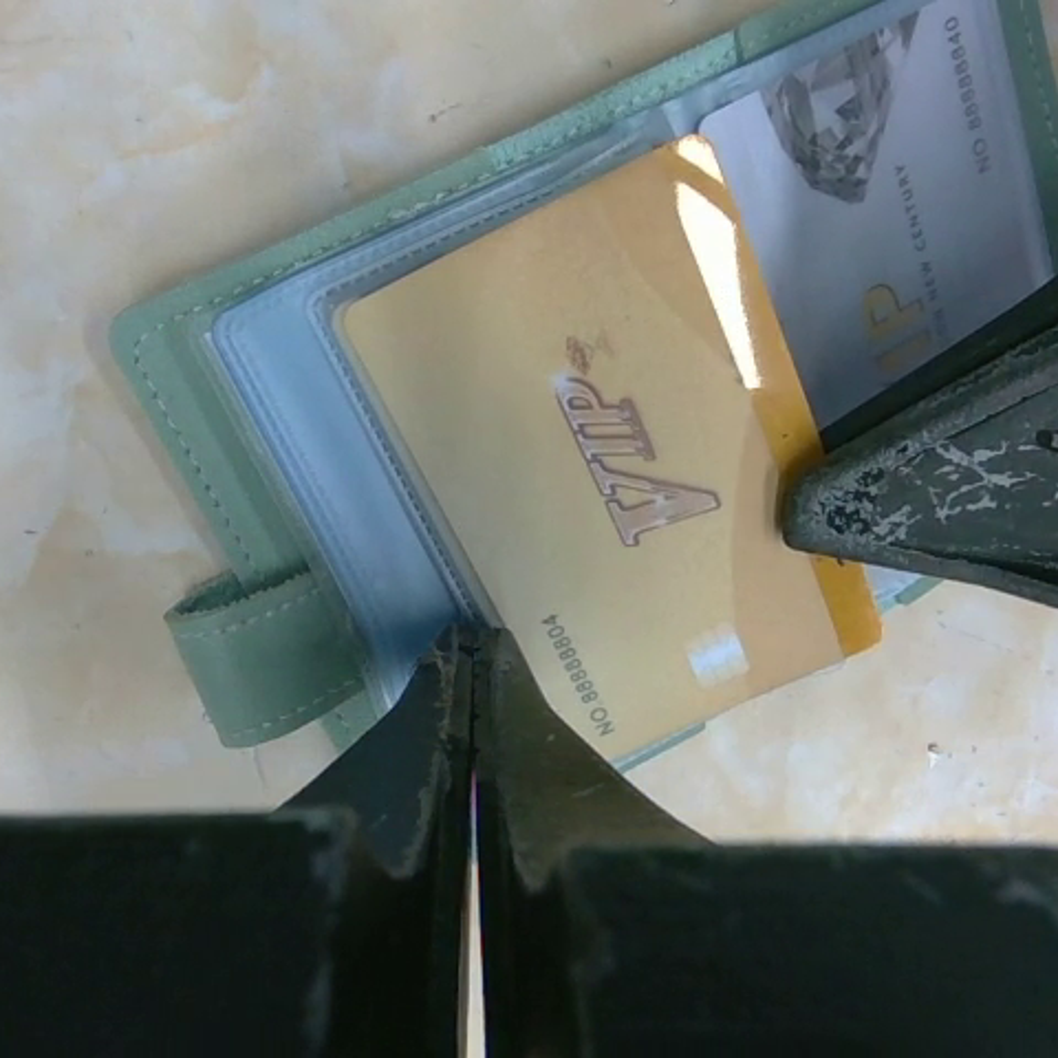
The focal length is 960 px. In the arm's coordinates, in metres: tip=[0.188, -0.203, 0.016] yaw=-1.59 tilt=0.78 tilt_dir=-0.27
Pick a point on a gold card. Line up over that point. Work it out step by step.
Gold card: pixel (571, 353)
Where the gripper would land: (461, 641)
Offset right in the image ≈ 0.011 m
Offset up in the image ≈ 0.046 m
Image right, in the arm's axes = (cos(yaw), sin(yaw)) = (cos(-1.59), sin(-1.59)) = (-0.019, -1.000)
Image up, in the arm's axes = (-sin(yaw), cos(yaw)) = (1.000, -0.019)
Move = offset right · image right + offset up · image up = 0.011 · (-0.019, -1.000) + 0.046 · (1.000, -0.019) = (0.046, -0.012) m
New position = tip + move = (0.188, -0.203) + (0.046, -0.012) = (0.234, -0.215) m
Length of the move = √(0.046² + (-0.012)²) = 0.048 m
Already lined up (within 0.02 m)? 0.048 ≥ 0.02, so no
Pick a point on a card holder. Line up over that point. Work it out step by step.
Card holder: pixel (292, 662)
Where the gripper would land: (461, 641)
Offset right in the image ≈ -0.028 m
Offset up in the image ≈ 0.000 m
Image right, in the arm's axes = (cos(yaw), sin(yaw)) = (cos(-1.59), sin(-1.59)) = (-0.019, -1.000)
Image up, in the arm's axes = (-sin(yaw), cos(yaw)) = (1.000, -0.019)
Move = offset right · image right + offset up · image up = -0.028 · (-0.019, -1.000) + 0.000 · (1.000, -0.019) = (0.001, 0.028) m
New position = tip + move = (0.188, -0.203) + (0.001, 0.028) = (0.189, -0.175) m
Length of the move = √(0.001² + 0.028²) = 0.028 m
Already lined up (within 0.02 m)? 0.028 ≥ 0.02, so no
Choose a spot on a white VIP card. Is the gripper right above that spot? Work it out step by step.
White VIP card: pixel (876, 148)
Where the gripper would land: (461, 641)
Offset right in the image ≈ 0.064 m
Offset up in the image ≈ 0.080 m
Image right, in the arm's axes = (cos(yaw), sin(yaw)) = (cos(-1.59), sin(-1.59)) = (-0.019, -1.000)
Image up, in the arm's axes = (-sin(yaw), cos(yaw)) = (1.000, -0.019)
Move = offset right · image right + offset up · image up = 0.064 · (-0.019, -1.000) + 0.080 · (1.000, -0.019) = (0.079, -0.066) m
New position = tip + move = (0.188, -0.203) + (0.079, -0.066) = (0.267, -0.269) m
Length of the move = √(0.079² + (-0.066)²) = 0.103 m
Lined up (within 0.02 m)? 0.103 ≥ 0.02, so no
